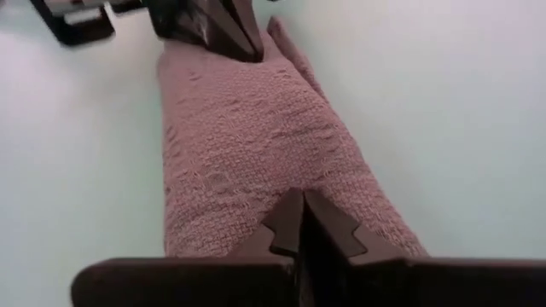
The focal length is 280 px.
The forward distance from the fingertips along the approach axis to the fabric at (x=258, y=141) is 10 mm.
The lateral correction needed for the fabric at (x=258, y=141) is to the left.
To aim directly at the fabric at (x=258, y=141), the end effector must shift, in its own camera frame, up.
